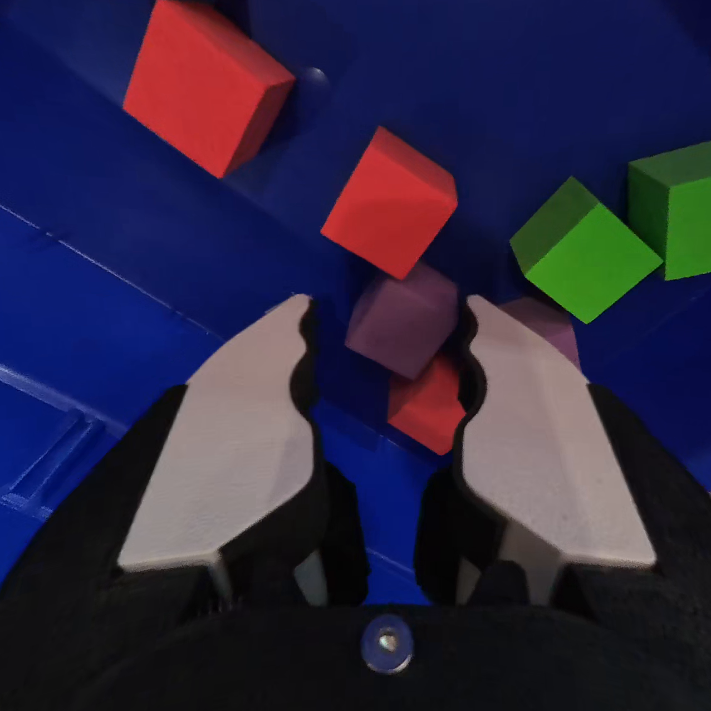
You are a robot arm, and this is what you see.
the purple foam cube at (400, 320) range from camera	0.129 m
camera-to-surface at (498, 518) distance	0.067 m
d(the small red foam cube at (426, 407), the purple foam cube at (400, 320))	0.034 m
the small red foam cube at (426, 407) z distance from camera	0.146 m
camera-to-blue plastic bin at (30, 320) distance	0.138 m
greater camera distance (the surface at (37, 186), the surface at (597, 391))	the surface at (37, 186)
